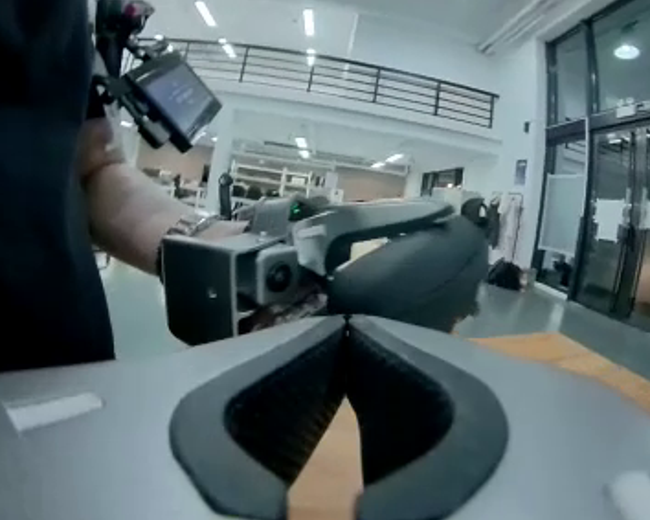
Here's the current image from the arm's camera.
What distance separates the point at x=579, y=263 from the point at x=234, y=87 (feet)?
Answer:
Best guess: 19.6 ft.
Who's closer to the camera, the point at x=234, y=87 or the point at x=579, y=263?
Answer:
That would be the point at x=579, y=263.
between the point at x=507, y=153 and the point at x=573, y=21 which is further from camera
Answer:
It's the point at x=507, y=153.
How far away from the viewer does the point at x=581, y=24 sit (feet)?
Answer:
Approximately 7.0 ft.
